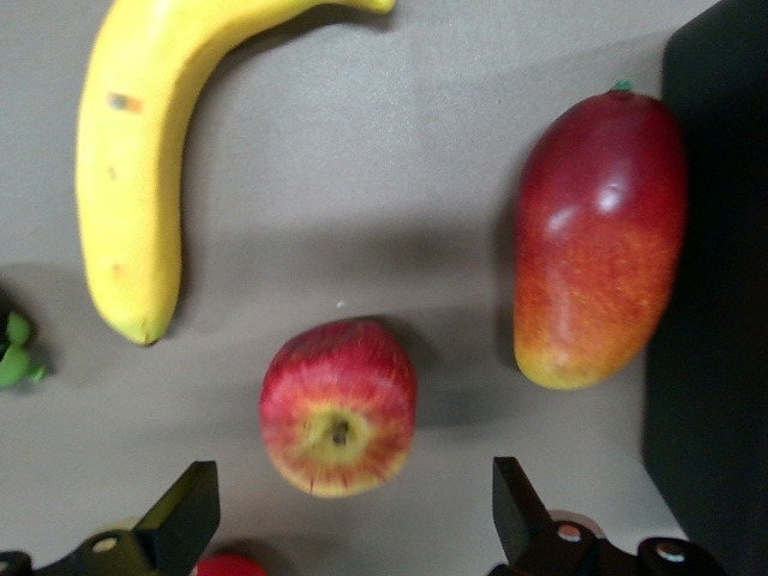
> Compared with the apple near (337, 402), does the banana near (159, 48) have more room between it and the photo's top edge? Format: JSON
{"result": "no"}
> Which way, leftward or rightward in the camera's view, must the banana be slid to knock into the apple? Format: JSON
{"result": "rightward"}
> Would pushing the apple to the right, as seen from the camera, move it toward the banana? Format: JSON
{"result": "no"}
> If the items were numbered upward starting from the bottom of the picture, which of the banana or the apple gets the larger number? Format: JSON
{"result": "the banana"}
